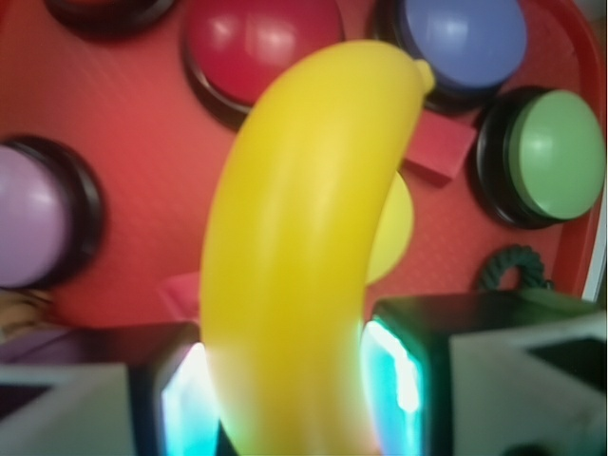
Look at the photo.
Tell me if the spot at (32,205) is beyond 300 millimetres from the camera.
No.
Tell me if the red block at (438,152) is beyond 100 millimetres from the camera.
Yes.
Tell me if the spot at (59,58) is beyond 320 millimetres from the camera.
No.
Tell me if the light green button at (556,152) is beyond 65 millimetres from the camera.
Yes.
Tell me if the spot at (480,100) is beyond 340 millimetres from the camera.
No.
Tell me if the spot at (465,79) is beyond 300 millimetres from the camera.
No.
